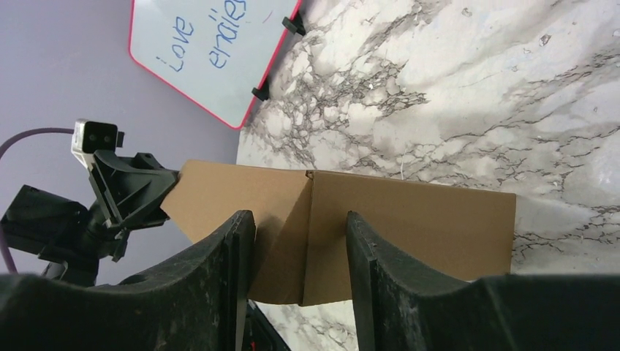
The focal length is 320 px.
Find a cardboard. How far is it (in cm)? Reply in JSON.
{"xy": [448, 223], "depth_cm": 19.2}
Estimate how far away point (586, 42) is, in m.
0.208
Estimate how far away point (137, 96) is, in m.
0.708
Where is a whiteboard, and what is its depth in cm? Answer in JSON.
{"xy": [205, 43], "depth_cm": 61.4}
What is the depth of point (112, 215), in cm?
35.4
